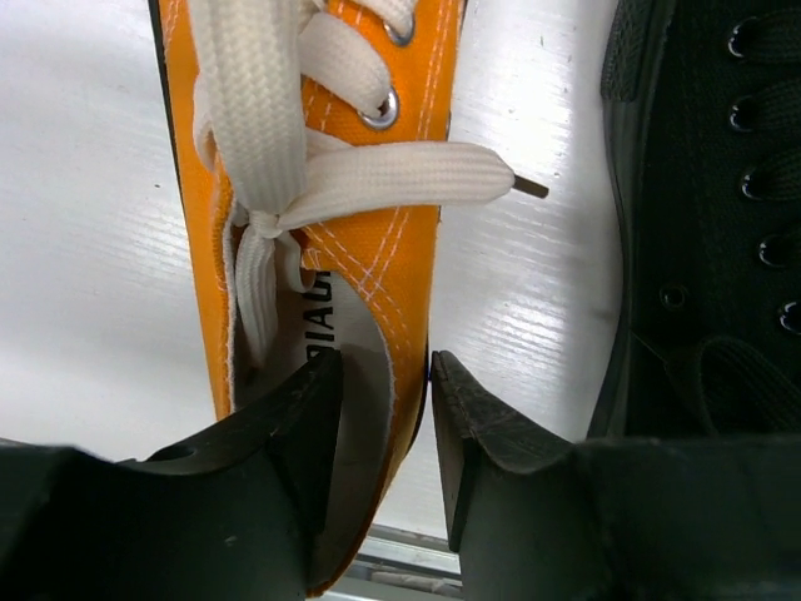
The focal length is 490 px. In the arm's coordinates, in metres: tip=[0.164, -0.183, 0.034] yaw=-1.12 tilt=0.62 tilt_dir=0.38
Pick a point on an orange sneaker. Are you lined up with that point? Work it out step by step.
Orange sneaker: pixel (376, 276)
Where the gripper would land if lowered straight down: (384, 360)
Error right in the picture ≈ -0.001 m
Error up in the picture ≈ 0.034 m
Picture right, in the arm's axes = (cos(yaw), sin(yaw)) = (cos(-1.12), sin(-1.12)) = (0.436, -0.900)
Picture up, in the arm's axes = (-sin(yaw), cos(yaw)) = (0.900, 0.436)
Move = error right × picture right + error up × picture up = -0.001 × (0.436, -0.900) + 0.034 × (0.900, 0.436) = (0.030, 0.016) m
Target = tip + move = (0.164, -0.183) + (0.030, 0.016) = (0.194, -0.167) m
Distance to move = √(0.030² + 0.016²) = 0.034 m
Lined up (within 0.02 m)? 0.034 ≥ 0.02, so no
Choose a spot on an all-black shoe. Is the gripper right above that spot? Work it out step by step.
All-black shoe: pixel (701, 251)
Where the gripper would land if lowered straight down: (384, 360)
Error right in the picture ≈ 0.081 m
Error up in the picture ≈ 0.035 m
Picture right, in the arm's axes = (cos(yaw), sin(yaw)) = (cos(-1.12), sin(-1.12)) = (0.436, -0.900)
Picture up, in the arm's axes = (-sin(yaw), cos(yaw)) = (0.900, 0.436)
Move = error right × picture right + error up × picture up = 0.081 × (0.436, -0.900) + 0.035 × (0.900, 0.436) = (0.067, -0.058) m
Target = tip + move = (0.164, -0.183) + (0.067, -0.058) = (0.231, -0.241) m
Distance to move = √(0.067² + (-0.058)²) = 0.089 m
Lined up (within 0.02 m)? 0.089 ≥ 0.02, so no
